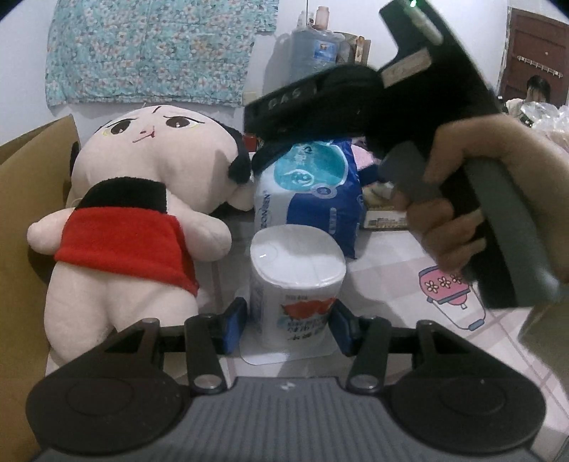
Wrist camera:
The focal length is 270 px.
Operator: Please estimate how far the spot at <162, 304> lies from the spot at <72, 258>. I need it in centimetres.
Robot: ~6.1 cm
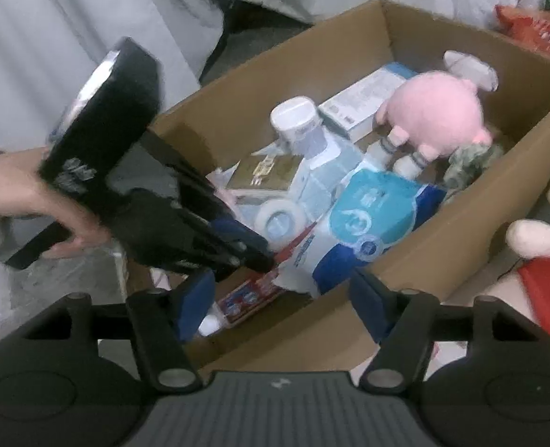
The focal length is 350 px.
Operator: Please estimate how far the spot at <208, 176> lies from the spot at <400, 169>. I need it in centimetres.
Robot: ~22.9 cm
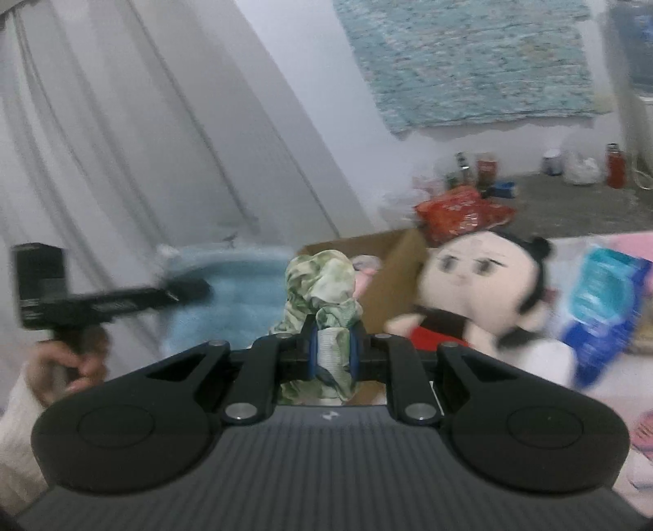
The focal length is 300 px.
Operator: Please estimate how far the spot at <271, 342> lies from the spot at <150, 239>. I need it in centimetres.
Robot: ~129.1 cm
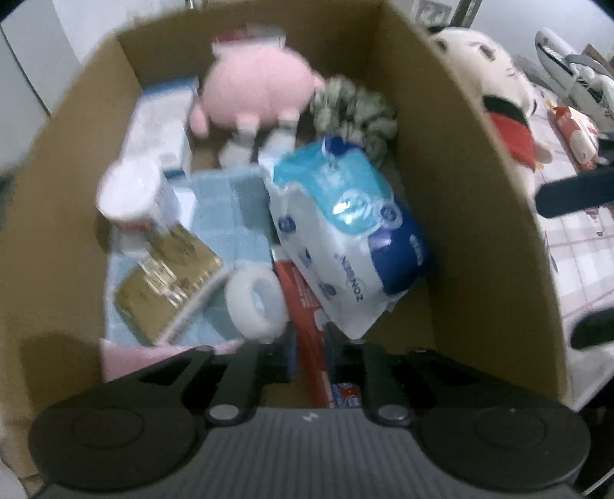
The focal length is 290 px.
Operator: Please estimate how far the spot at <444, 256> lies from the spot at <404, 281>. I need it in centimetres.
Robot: ~3.5 cm
